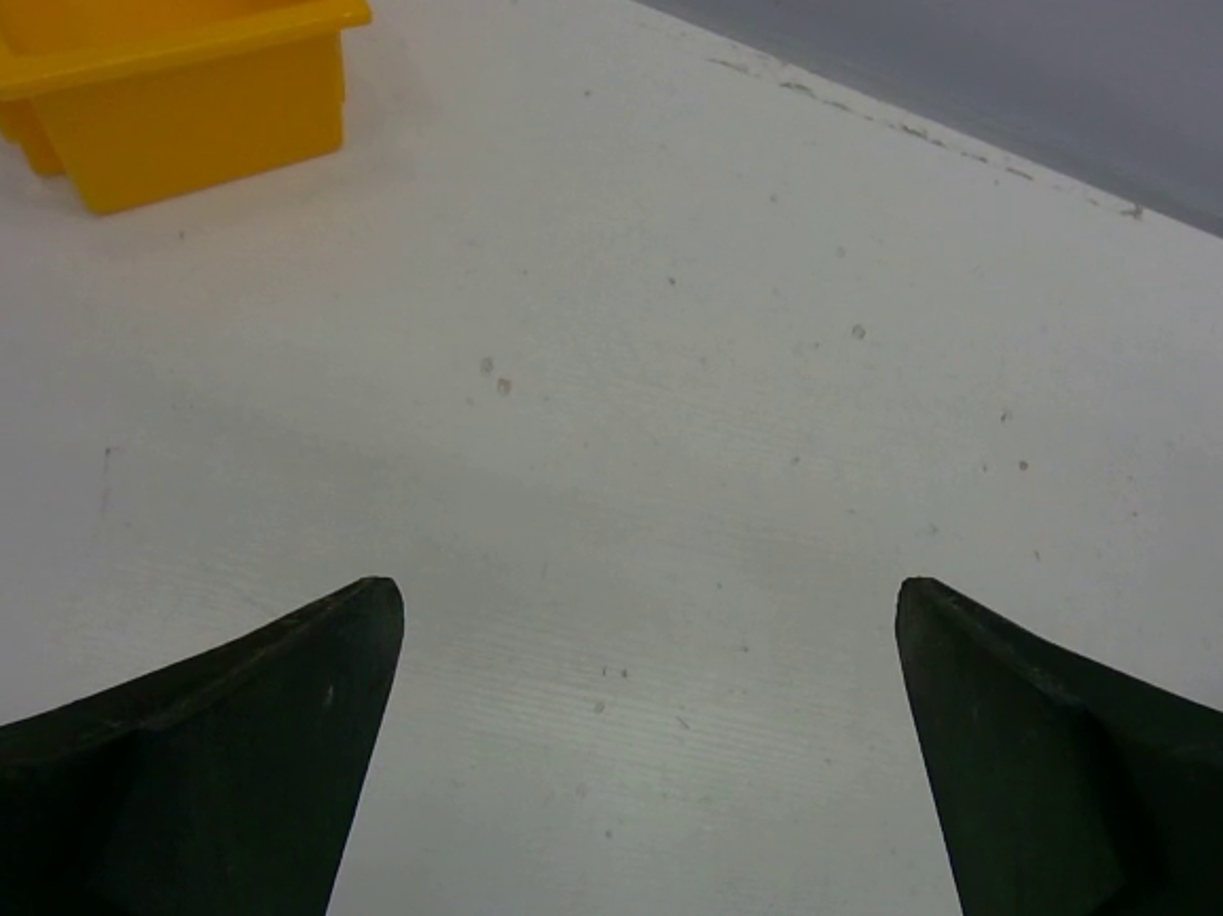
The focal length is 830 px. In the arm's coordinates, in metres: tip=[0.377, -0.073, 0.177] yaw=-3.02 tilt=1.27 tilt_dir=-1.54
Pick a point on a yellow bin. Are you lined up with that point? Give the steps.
Yellow bin: at (153, 92)
Where the gripper would land if lowered vertically: (518, 750)
Error right in the image ~ -0.152 m
Error up in the image ~ 0.208 m
Image right, in the arm's axes = (cos(yaw), sin(yaw)) = (cos(-3.02), sin(-3.02)) = (-0.993, -0.121)
Image up, in the arm's axes = (-sin(yaw), cos(yaw)) = (0.121, -0.993)
Move = error right * image right + error up * image up = -0.152 * (-0.993, -0.121) + 0.208 * (0.121, -0.993) = (0.176, -0.188) m
New position = tip + move = (0.377, -0.073) + (0.176, -0.188) = (0.553, -0.261) m
Distance to move = sqrt(0.176**2 + (-0.188)**2) = 0.258 m
Lined up (within 0.02 m)? 0.258 >= 0.02, so no
